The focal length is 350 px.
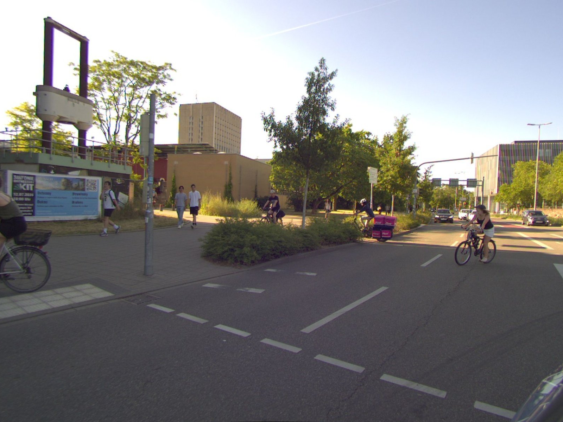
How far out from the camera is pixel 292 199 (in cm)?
4176

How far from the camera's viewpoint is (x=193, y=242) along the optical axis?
1111 centimetres

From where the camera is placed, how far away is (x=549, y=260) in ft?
33.7

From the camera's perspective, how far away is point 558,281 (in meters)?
7.27

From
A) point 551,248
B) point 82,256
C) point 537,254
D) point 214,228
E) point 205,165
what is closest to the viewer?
point 82,256

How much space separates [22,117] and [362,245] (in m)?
41.9

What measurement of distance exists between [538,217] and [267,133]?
33115mm

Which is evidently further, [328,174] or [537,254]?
[328,174]

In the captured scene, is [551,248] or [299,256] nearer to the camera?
[299,256]

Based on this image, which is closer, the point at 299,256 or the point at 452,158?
the point at 299,256

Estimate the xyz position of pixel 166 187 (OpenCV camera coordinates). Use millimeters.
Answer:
(-12709, -2471, 38292)

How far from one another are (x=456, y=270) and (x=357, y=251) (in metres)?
3.39

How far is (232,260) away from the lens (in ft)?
27.9

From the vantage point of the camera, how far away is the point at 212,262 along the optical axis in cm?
832

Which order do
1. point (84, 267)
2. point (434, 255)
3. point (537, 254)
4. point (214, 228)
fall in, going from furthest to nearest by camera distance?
point (537, 254)
point (434, 255)
point (214, 228)
point (84, 267)

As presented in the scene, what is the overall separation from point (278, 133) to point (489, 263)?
7.07 metres

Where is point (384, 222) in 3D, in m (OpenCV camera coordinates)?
(4.44, 0.49, 15.21)

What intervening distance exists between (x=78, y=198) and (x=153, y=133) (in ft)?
28.8

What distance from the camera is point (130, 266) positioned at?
7.47 m

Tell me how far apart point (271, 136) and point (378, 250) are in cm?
514

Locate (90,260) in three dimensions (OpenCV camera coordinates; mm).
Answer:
(-4264, 1060, 7714)

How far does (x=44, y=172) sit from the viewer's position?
1287 centimetres

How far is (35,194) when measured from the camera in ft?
41.5
